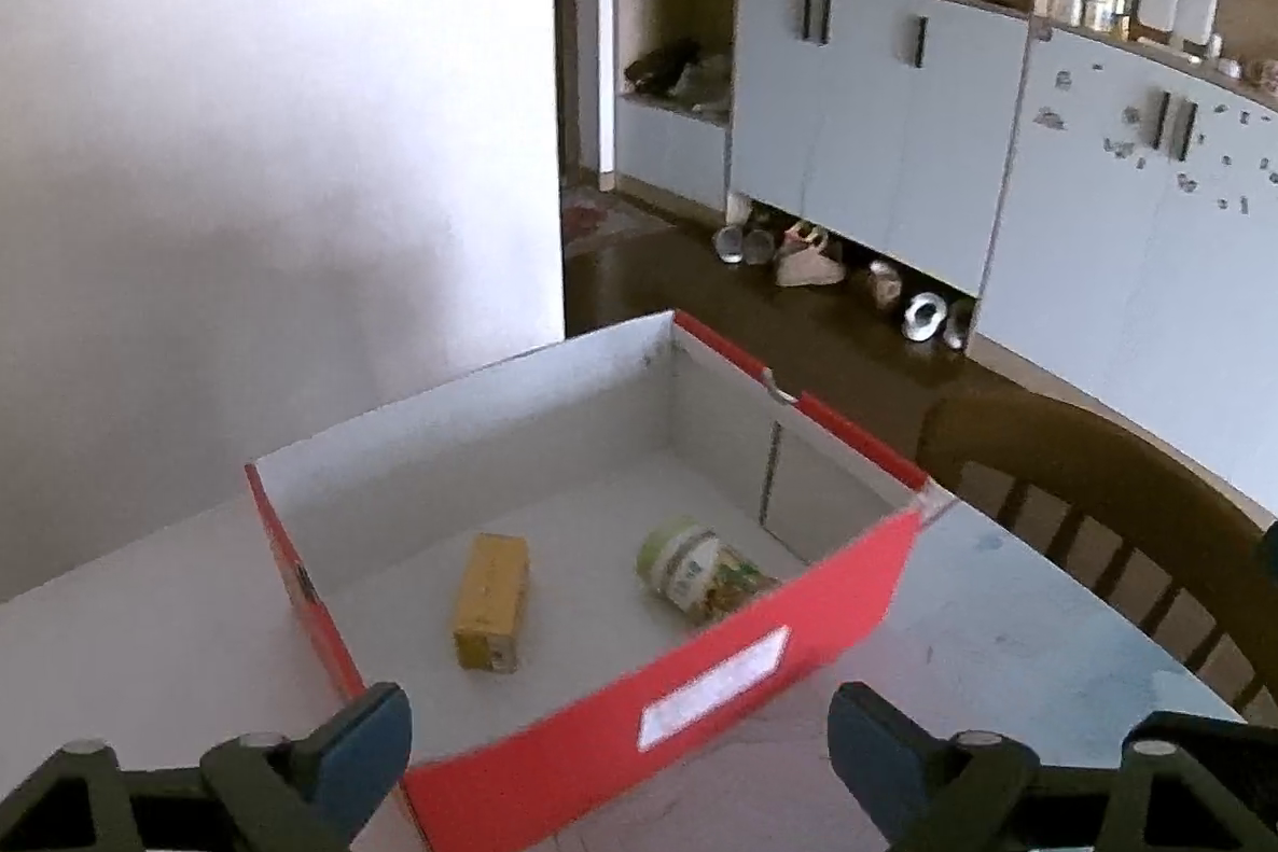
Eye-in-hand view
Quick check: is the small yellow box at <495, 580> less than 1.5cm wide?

nope

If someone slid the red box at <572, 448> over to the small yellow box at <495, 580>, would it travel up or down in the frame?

down

